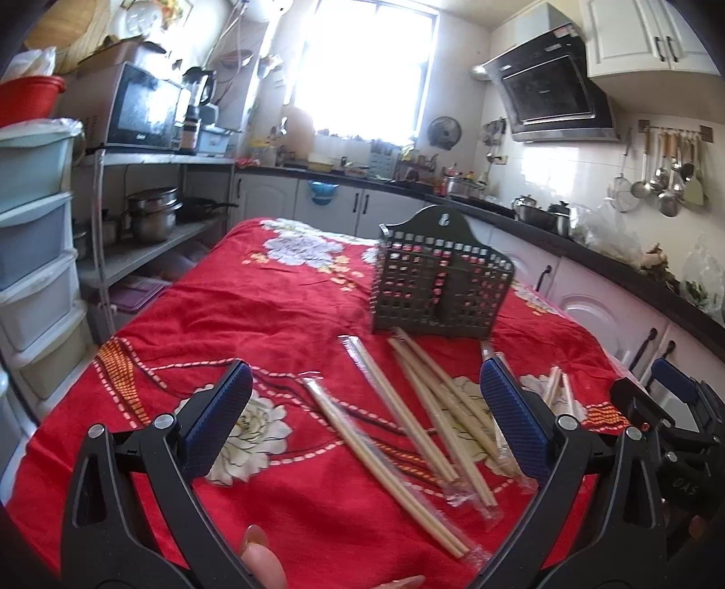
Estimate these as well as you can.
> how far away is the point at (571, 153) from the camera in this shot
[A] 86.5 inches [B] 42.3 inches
B
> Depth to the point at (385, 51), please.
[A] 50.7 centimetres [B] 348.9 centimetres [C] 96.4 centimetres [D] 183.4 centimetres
D
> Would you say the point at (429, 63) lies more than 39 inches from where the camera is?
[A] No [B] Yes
B
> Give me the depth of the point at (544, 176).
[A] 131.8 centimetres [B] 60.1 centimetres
A
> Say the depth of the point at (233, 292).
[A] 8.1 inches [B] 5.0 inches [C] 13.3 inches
C
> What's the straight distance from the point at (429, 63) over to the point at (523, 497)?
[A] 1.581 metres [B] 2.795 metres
B
